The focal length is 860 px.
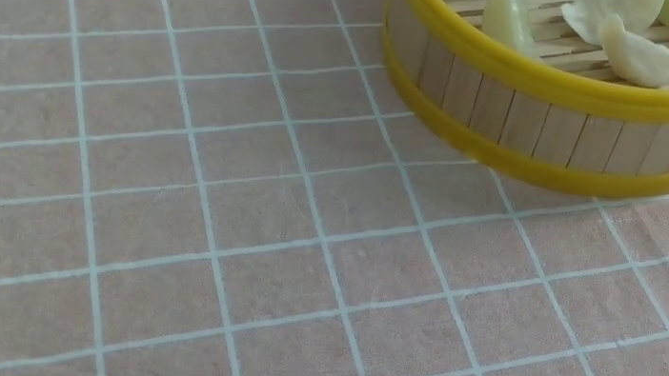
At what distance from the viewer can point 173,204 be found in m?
0.41

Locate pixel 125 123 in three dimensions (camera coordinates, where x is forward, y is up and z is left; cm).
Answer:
(44.6, 3.2, 10.3)

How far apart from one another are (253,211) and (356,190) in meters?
0.05

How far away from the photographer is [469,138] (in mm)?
451

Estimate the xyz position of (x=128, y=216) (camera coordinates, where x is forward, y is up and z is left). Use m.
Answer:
(0.404, -0.013, 0.093)

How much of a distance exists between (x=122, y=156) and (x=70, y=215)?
43mm

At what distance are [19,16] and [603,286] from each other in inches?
13.51

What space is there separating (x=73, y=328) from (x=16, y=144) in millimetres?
112

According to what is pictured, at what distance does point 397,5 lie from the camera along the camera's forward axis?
460 mm

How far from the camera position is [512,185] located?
1.476ft

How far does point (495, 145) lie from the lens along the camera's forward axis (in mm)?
444

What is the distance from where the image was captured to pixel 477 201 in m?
0.44

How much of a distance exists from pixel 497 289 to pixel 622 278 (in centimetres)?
6.8

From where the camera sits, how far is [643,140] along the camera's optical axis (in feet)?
1.38

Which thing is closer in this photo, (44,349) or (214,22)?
(44,349)

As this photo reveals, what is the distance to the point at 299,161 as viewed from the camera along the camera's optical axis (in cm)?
44.3

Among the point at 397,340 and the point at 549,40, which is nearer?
the point at 397,340

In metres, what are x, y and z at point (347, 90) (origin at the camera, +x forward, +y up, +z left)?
(0.488, 0.055, -0.007)

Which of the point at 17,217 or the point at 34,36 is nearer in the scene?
the point at 17,217

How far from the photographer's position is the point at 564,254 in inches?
16.59

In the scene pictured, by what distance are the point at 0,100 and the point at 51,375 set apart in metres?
0.16
